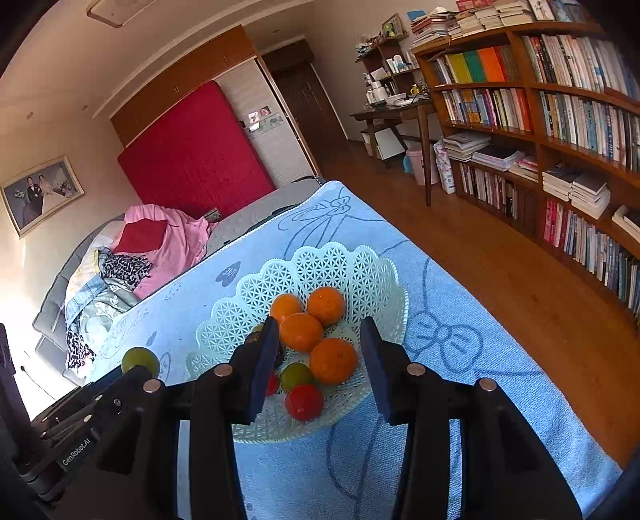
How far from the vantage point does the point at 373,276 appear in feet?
0.749

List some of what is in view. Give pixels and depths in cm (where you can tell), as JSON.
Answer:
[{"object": "basket", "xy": [360, 260], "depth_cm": 24.3}, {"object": "small green fruit", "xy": [296, 376], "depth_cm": 18.2}, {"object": "long bookshelf", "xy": [560, 120]}, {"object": "red tomato", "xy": [304, 402], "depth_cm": 15.3}]

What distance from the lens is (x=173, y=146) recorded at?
2.539m

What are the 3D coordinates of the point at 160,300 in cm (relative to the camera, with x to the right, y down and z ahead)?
(-39.8, 9.6, 52.9)

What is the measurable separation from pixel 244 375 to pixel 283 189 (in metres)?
2.258

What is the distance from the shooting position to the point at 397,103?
1.400 meters

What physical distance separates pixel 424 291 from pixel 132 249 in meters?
1.935

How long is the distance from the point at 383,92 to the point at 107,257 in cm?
255.6

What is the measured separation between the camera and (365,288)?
0.237 meters

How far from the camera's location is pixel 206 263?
22.66 inches

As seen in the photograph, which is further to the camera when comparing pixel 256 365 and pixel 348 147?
pixel 348 147

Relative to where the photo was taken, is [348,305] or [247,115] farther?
[247,115]

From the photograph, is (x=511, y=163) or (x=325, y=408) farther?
(x=511, y=163)

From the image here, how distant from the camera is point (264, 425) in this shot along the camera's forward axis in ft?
0.497

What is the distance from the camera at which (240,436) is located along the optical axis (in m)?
0.122

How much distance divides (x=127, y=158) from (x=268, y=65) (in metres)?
3.200

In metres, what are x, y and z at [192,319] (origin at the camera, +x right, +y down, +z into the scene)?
(-0.220, 0.100, 0.389)

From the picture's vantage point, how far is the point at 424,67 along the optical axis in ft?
3.604
